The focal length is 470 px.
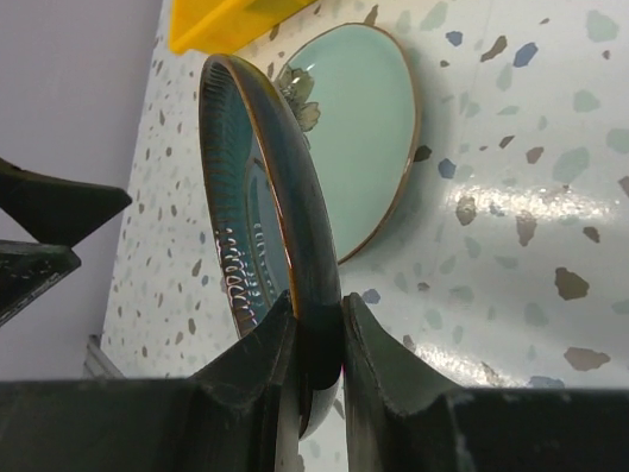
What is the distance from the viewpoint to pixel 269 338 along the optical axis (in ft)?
0.333

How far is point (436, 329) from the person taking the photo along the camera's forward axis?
299 millimetres

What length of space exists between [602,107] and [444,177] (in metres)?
0.099

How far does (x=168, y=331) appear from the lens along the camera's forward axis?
1.918 feet

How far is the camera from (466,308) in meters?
0.285

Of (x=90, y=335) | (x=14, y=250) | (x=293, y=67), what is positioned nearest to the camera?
(x=14, y=250)

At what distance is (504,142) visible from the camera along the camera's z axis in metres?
0.281

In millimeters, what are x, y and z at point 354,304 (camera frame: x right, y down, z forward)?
(11, 19, 127)

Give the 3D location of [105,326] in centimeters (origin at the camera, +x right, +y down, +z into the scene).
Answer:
(-33.8, 14.6, 75.8)

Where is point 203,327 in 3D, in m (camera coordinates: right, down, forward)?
(-0.123, 0.102, 0.521)

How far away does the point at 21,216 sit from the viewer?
1.060 ft

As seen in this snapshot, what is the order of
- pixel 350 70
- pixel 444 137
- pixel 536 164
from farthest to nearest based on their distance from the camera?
pixel 350 70 > pixel 444 137 > pixel 536 164

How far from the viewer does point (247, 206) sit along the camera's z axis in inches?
8.29

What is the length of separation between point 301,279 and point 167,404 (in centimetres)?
7.8

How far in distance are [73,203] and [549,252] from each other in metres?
0.303

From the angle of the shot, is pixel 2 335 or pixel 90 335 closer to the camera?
pixel 2 335

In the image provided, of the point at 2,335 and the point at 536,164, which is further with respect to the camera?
the point at 2,335

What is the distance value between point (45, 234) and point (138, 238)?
375mm

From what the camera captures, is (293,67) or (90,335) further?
(90,335)

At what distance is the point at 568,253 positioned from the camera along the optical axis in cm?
24.5

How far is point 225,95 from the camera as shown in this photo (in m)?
0.175

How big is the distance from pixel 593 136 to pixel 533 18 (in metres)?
0.086

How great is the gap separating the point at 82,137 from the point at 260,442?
30.96 inches
